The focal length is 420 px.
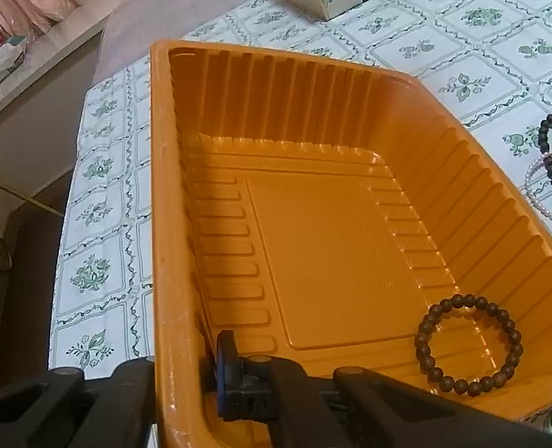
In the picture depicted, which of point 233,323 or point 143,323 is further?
point 143,323

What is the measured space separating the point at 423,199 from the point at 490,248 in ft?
0.222

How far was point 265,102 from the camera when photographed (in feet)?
0.944

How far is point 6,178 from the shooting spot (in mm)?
1436

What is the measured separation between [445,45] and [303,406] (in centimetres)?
41.6

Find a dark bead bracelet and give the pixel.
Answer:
[470, 345]

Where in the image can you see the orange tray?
(160, 196)

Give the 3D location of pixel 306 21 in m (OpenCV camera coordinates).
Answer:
(0.049, -0.279, 0.532)

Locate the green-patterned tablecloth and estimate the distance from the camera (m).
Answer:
(498,22), 0.373 m

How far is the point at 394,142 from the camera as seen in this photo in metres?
0.310

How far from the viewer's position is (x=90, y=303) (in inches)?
13.84

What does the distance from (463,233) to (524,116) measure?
0.138m

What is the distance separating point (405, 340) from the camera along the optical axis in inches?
8.25

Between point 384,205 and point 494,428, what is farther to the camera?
point 384,205

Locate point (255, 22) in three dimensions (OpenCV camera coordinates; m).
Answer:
(-0.023, -0.309, 0.592)

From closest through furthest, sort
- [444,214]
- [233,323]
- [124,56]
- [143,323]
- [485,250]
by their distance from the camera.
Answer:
[233,323] → [485,250] → [444,214] → [143,323] → [124,56]

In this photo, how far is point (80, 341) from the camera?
326 mm

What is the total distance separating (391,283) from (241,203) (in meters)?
0.102

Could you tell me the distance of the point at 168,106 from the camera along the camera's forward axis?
0.204 metres

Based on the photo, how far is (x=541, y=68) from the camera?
1.031 ft
